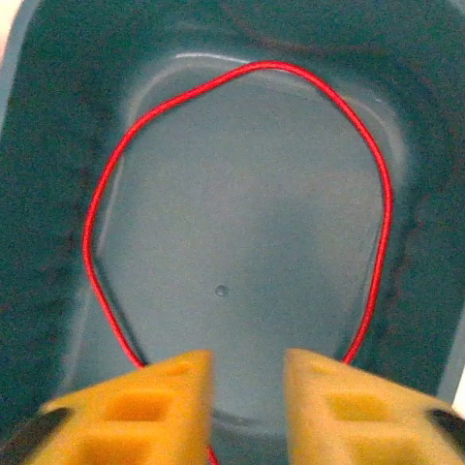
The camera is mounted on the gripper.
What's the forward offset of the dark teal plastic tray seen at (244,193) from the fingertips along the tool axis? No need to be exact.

Roughly 10 cm

